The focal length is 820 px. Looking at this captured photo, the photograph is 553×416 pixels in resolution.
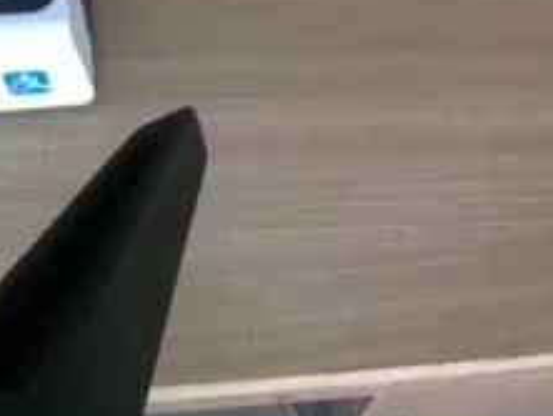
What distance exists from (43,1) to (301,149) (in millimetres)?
128

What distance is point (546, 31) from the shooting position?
438 millimetres

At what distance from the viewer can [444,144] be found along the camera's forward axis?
0.407 meters

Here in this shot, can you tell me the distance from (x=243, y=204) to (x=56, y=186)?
0.082 metres

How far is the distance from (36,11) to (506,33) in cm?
23.8

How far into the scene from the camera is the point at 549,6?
1.458 feet

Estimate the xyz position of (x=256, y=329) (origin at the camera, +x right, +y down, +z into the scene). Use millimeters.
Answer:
(-7, 53, 368)

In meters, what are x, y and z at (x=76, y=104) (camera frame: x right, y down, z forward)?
(-0.090, -0.049, 0.404)

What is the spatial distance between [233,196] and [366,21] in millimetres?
123

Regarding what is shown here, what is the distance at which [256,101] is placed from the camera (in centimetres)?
41.0

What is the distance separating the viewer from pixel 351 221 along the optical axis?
38.9 centimetres

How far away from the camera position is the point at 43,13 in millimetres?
354

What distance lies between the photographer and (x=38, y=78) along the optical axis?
38.1 centimetres

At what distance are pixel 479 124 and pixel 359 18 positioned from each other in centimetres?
8.6

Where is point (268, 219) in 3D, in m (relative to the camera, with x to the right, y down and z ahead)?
(-0.002, 0.005, 0.387)

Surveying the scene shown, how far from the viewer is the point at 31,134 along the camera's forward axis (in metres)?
0.397

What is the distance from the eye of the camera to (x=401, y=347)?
0.368 metres
